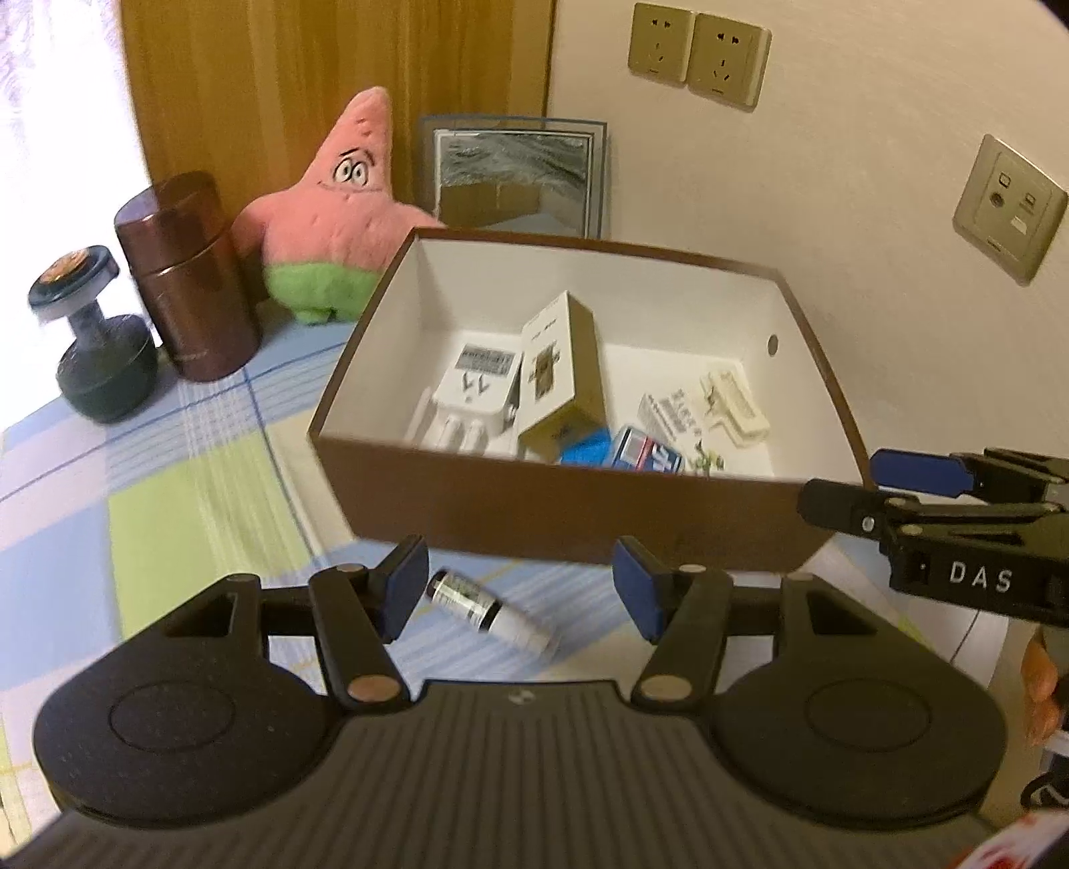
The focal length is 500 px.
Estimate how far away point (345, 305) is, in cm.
47.7
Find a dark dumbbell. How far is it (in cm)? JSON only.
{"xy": [93, 348], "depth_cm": 35.4}
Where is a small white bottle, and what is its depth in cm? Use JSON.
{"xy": [491, 612], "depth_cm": 29.3}
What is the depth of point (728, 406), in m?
0.412
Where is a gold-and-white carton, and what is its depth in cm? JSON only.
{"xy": [558, 374], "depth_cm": 37.8}
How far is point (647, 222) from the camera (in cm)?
55.3
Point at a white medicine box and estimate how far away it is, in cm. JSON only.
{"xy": [675, 417], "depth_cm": 40.1}
